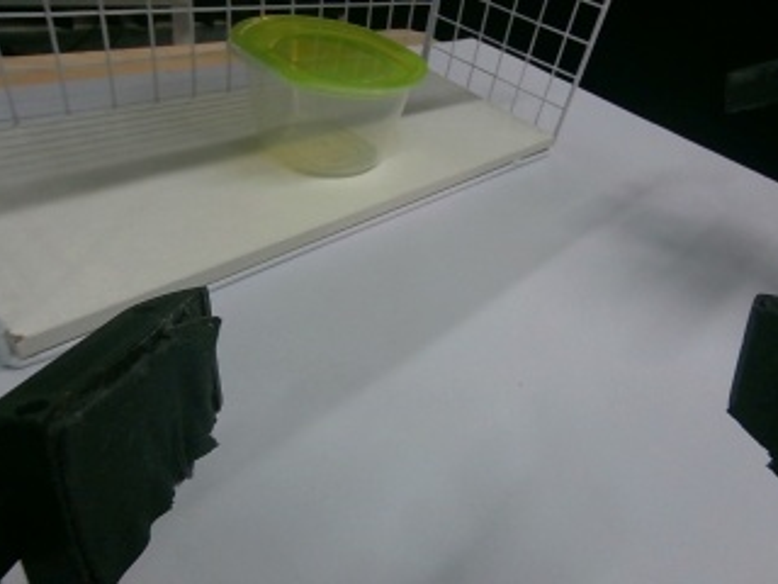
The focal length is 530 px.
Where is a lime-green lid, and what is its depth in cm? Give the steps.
Location: (329, 54)
Edge pixels: (231, 43), (426, 67)
Apparent size = sqrt((426 - 231)^2 + (67 - 43)^2) = 196 px
True size ≈ 10.7 cm
Distance from the camera = focal length * true size / apparent size = 530 * 10.7 / 196 = 28.9 cm
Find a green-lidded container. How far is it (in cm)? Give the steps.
Location: (329, 118)
Edge pixels: (249, 64), (395, 126)
Apparent size = sqrt((395 - 249)^2 + (126 - 64)^2) = 159 px
True size ≈ 8.3 cm
Distance from the camera = focal length * true size / apparent size = 530 * 8.3 / 159 = 27.7 cm
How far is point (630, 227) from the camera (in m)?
0.383
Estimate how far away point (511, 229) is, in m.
0.342
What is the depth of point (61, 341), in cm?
19.6
